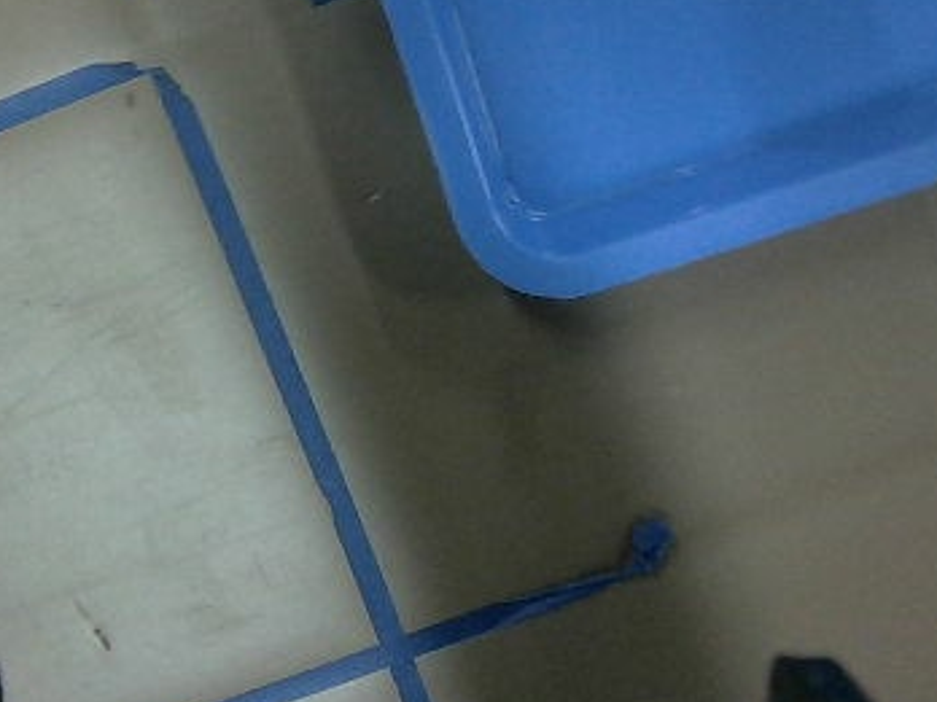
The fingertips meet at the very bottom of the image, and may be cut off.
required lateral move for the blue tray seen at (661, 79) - Right.
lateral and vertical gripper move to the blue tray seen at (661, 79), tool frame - Right by 12 centimeters / up by 8 centimeters.
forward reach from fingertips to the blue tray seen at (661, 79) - 29 centimeters.
